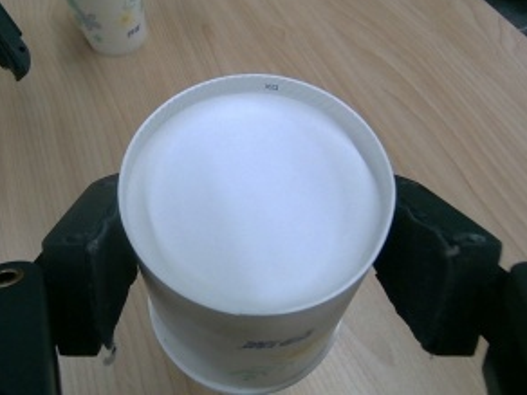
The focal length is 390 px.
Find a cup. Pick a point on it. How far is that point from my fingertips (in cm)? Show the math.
Where the fingertips would meet: pixel (250, 201), depth ≈ 11.2 cm
Cup: pixel (255, 192), depth ≈ 8.0 cm
Ahead = object depth - fingertip depth = 8.0 - 11.2 = -3.2 cm
Right of the fingertips ≈ -0.2 cm
Down from the fingertips ≈ -0.4 cm
Total distance = sqrt(ahead^2 + right^2 + down^2) = sqrt((-3.2)^2 + (-0.2)^2 + (-0.4)^2) = 3.2 cm
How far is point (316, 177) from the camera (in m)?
0.082
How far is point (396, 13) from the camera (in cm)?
35.7
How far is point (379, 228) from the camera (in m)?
0.074
